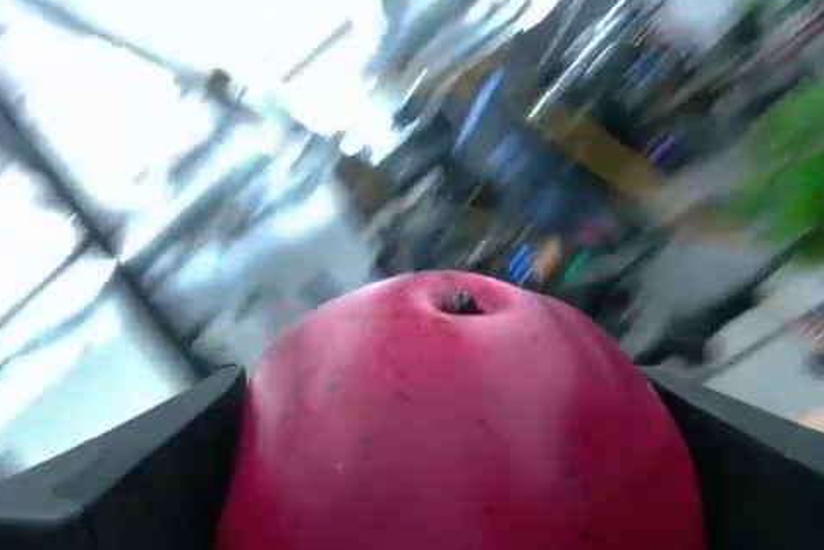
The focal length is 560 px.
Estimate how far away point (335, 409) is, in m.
0.08
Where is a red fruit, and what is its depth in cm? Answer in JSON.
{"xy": [462, 463], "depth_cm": 7.2}
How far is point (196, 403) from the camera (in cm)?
8.6
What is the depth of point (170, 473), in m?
0.07
